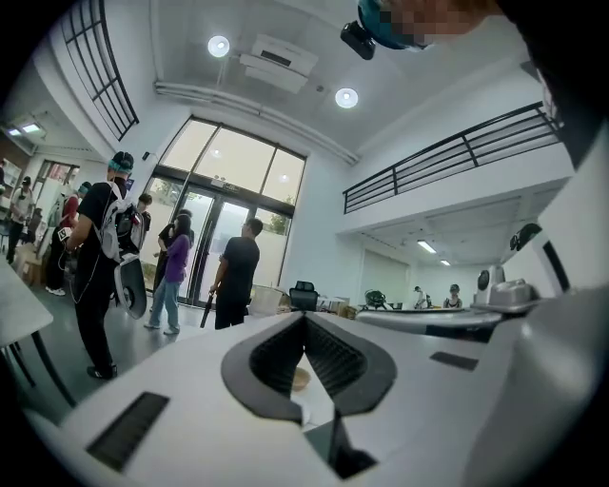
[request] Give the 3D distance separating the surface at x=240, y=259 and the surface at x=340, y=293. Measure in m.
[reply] 2.92 m
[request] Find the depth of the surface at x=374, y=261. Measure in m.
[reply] 4.28 m
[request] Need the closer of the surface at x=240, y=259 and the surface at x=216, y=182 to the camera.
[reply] the surface at x=240, y=259
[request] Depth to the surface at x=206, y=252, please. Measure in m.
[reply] 2.61 m
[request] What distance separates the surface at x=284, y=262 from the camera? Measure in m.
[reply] 3.22 m
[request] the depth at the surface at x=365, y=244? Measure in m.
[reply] 4.17 m
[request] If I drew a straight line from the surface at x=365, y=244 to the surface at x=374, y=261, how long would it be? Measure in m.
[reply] 0.64 m
